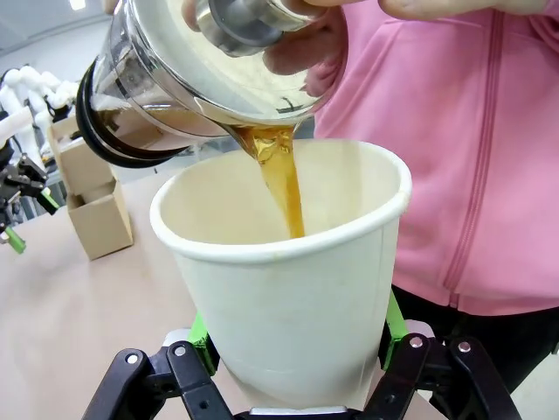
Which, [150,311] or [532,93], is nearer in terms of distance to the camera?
[532,93]

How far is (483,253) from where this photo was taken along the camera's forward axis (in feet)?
0.661

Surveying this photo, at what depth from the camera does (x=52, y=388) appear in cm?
23.9

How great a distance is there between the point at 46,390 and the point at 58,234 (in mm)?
412

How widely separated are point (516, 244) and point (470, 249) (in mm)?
38

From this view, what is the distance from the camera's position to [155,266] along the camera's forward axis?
42.6cm

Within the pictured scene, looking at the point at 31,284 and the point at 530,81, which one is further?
the point at 31,284

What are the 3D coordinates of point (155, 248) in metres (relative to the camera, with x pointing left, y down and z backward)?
(0.192, 0.050, -0.469)

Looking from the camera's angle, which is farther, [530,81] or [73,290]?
[73,290]

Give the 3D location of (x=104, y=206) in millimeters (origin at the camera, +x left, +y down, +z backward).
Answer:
(268, -16, -440)

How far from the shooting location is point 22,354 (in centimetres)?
27.6

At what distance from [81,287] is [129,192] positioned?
36.1 centimetres

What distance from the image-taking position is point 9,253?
511 millimetres

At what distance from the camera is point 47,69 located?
4309mm

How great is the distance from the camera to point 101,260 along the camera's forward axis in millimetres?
456

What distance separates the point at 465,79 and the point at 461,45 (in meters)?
0.025

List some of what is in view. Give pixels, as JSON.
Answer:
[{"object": "carrier", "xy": [92, 197]}, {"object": "cup", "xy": [288, 290]}]

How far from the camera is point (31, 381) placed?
9.53 inches
